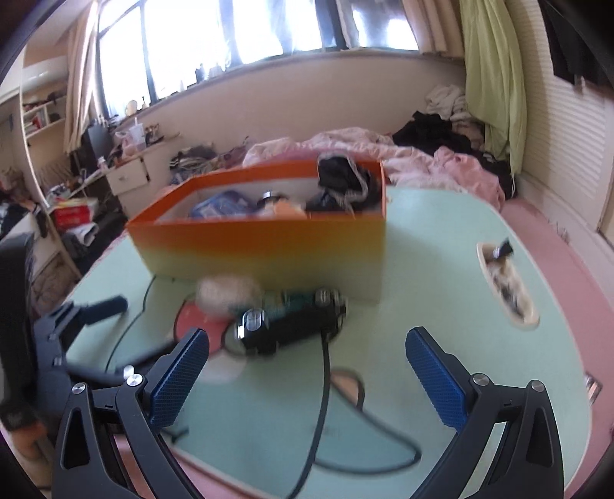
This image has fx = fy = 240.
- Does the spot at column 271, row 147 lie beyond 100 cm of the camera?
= No
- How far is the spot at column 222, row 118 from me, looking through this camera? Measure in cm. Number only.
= 118.9
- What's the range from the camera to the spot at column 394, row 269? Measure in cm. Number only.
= 18.4
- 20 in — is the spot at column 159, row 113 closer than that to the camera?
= No
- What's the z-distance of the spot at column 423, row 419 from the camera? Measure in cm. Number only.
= 9.0
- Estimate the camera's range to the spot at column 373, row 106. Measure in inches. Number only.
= 41.0
